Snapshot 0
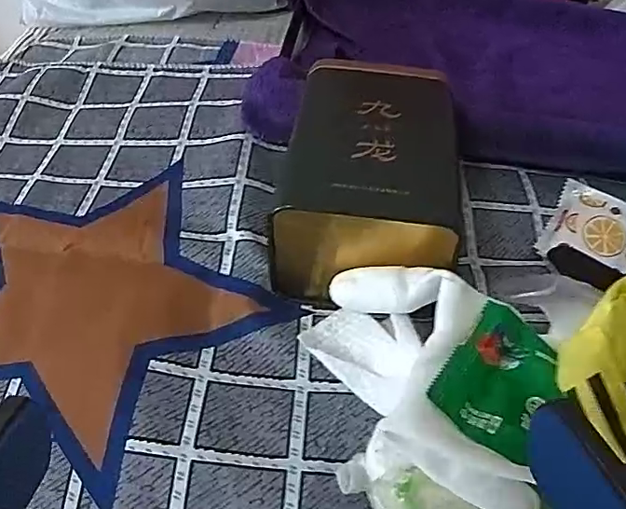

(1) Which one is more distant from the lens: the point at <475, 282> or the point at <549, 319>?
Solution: The point at <475, 282>.
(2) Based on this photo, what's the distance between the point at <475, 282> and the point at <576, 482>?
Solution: About 19.8 centimetres.
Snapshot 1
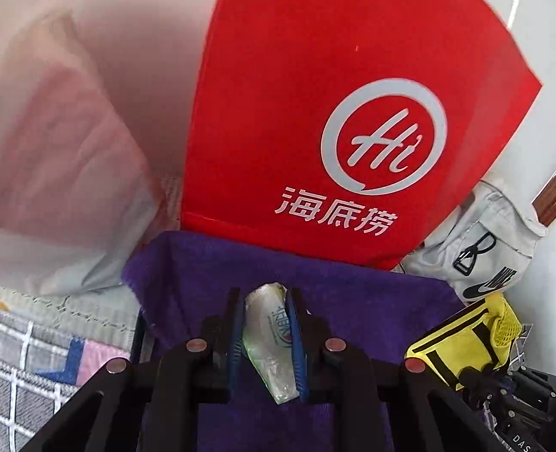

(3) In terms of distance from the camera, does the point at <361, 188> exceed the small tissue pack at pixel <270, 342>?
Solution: Yes.
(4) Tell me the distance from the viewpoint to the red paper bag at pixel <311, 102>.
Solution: About 12.5 centimetres.
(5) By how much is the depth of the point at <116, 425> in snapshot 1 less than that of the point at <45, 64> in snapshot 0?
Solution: 35.5 centimetres.
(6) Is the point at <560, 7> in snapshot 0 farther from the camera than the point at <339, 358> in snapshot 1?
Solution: Yes.
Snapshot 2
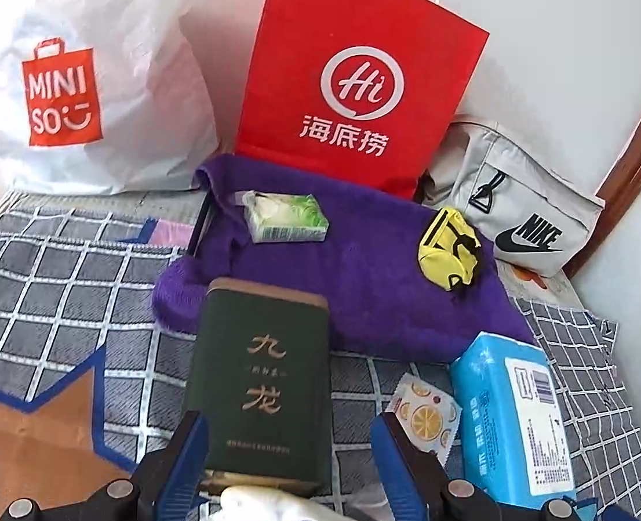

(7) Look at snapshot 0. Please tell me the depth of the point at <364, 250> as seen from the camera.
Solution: About 23.8 centimetres.
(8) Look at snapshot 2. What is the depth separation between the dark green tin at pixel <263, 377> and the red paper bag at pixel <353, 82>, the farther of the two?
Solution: About 16.3 centimetres.
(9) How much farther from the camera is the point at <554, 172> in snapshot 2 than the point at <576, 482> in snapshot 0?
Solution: 34.6 centimetres.
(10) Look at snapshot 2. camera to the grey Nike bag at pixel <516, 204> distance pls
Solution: About 43.7 centimetres.
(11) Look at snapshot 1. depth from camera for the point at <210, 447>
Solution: About 12.8 centimetres.
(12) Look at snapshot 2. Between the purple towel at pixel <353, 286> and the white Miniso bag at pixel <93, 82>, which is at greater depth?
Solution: The purple towel.
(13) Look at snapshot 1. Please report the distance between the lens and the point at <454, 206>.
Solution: About 19.7 centimetres.
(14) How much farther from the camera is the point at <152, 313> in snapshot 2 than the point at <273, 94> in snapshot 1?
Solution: 12.1 centimetres.
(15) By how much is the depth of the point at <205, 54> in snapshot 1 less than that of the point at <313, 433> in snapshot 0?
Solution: 12.1 centimetres.
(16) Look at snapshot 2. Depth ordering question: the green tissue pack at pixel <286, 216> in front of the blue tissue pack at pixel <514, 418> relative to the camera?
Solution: No.
